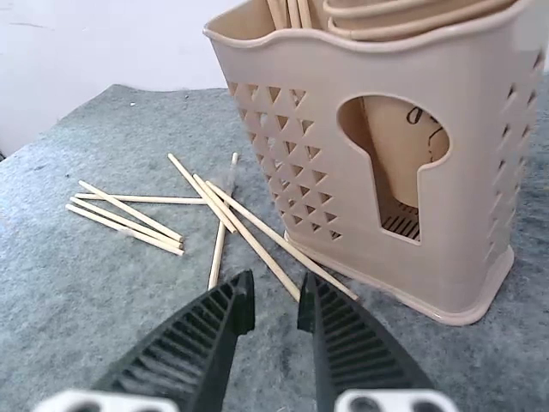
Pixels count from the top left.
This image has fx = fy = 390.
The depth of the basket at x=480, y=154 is 15 cm.
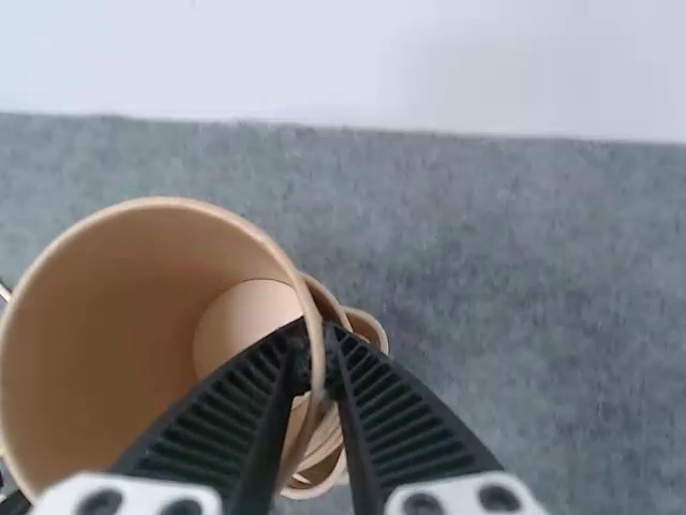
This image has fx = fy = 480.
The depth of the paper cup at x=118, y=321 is 16 cm.
